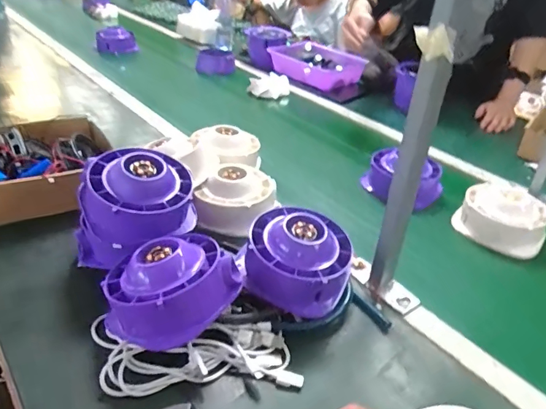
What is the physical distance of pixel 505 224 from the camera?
69.1cm

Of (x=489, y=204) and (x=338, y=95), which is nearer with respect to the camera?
(x=489, y=204)

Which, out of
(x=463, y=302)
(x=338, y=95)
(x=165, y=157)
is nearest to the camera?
(x=165, y=157)

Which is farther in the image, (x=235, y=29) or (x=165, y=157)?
(x=235, y=29)

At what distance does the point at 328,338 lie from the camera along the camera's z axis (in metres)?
0.519

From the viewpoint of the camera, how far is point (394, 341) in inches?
20.75

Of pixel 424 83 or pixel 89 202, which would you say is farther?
pixel 89 202

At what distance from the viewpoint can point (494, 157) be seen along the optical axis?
3.385ft

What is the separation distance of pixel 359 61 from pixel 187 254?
93.8 cm

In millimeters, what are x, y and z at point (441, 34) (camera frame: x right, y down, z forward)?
(155, -156, 401)

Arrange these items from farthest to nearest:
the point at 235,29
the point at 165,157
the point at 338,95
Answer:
the point at 235,29, the point at 338,95, the point at 165,157

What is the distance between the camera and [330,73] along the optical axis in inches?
51.66

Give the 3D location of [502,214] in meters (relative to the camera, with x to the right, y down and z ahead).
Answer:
(0.362, 0.015, 0.701)

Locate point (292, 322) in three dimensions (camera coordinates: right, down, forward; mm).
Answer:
(23, 136, 522)

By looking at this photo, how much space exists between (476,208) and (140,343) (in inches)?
21.46

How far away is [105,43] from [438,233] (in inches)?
55.20

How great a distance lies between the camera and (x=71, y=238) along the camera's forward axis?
62.0 centimetres

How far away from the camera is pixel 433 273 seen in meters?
0.699

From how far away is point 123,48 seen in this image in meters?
1.602

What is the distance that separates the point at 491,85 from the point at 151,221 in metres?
1.140

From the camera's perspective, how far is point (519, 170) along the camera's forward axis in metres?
1.001

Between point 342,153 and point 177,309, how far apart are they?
650mm

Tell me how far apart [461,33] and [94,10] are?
1753mm
